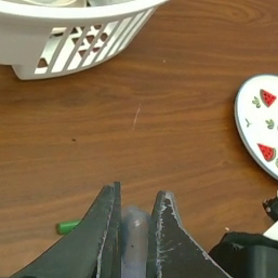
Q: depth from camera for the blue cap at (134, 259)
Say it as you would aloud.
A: one hundred twenty millimetres
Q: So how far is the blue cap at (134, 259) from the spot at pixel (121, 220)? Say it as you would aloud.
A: thirteen millimetres
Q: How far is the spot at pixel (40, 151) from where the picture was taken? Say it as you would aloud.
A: five hundred eight millimetres
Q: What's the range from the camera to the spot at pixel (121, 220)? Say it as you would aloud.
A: one hundred twenty-nine millimetres
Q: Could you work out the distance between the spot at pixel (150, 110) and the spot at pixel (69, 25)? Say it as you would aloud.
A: two hundred one millimetres
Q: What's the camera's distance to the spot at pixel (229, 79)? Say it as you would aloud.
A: six hundred ninety-four millimetres
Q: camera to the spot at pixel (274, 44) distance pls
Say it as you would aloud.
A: seven hundred eighty-nine millimetres
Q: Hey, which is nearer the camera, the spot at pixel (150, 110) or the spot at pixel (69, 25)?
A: the spot at pixel (69, 25)
